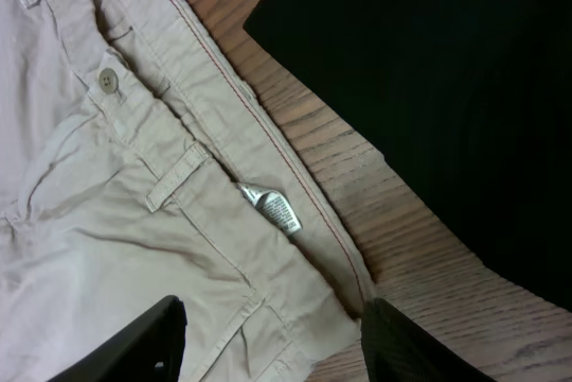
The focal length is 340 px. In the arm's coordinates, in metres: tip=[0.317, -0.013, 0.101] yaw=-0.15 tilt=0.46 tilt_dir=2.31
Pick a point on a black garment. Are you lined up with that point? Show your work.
Black garment: at (469, 84)
Going straight down, the gripper lands at: (342, 226)
Offset right in the image: about 0.056 m
Offset up in the image: about 0.073 m
Image right, in the arm's axes = (cos(yaw), sin(yaw)) = (cos(-0.15), sin(-0.15)) = (0.989, -0.149)
Image up, in the arm's axes = (-sin(yaw), cos(yaw)) = (0.149, 0.989)
Move = offset right * image right + offset up * image up = 0.056 * (0.989, -0.149) + 0.073 * (0.149, 0.989) = (0.066, 0.064) m
New position = tip + move = (0.317, -0.013) + (0.066, 0.064) = (0.383, 0.051) m
Distance to move = sqrt(0.066^2 + 0.064^2) = 0.092 m
Lined up (within 0.02 m)? 0.092 >= 0.02, so no
